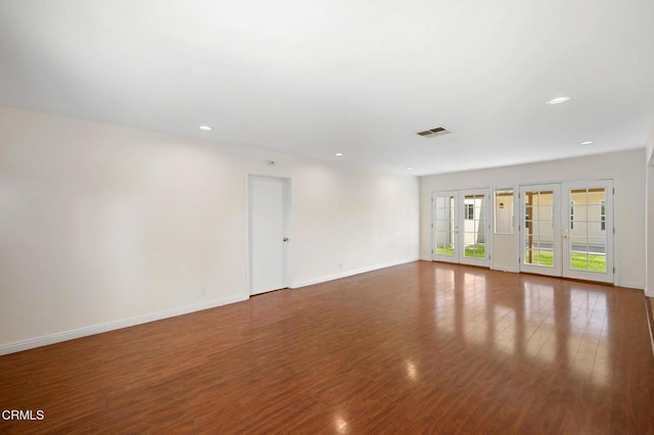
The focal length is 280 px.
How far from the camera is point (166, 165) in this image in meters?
3.97

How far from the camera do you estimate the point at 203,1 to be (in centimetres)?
150

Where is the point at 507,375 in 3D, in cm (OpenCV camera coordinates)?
(164, 144, 250)

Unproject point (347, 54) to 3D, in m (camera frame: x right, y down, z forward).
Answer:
(0.15, -1.19, 2.00)

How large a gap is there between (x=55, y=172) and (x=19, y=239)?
822 mm

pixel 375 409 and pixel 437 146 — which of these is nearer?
pixel 375 409

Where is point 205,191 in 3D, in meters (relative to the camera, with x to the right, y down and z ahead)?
(-1.91, -0.41, 4.35)

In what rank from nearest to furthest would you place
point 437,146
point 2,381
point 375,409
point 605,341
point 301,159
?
point 375,409, point 2,381, point 605,341, point 437,146, point 301,159

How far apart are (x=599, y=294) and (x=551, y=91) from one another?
14.5 feet

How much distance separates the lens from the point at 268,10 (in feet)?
5.14

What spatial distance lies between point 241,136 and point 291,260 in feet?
8.34

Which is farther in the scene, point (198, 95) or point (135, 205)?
point (135, 205)

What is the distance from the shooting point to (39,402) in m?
2.20

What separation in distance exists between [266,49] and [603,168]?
23.0 ft

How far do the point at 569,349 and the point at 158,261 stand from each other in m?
5.14

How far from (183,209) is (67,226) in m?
1.28

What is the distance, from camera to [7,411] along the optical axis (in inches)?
83.1

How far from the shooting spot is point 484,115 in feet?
10.7

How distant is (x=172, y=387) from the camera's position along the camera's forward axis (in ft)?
7.79

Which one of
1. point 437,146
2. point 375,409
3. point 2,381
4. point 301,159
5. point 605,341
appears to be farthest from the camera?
point 301,159

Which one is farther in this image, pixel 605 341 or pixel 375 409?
pixel 605 341

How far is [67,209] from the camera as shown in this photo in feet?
10.8

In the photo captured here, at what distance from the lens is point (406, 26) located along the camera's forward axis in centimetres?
169
